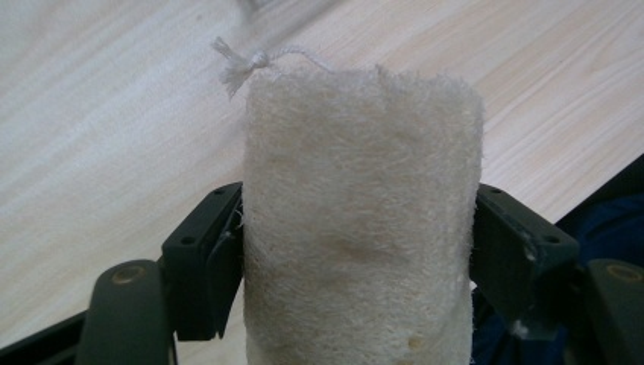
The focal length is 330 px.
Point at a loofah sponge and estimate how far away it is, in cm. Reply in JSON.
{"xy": [362, 228], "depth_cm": 7.1}
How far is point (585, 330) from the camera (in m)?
0.062
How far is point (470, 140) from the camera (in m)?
0.073
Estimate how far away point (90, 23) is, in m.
0.138
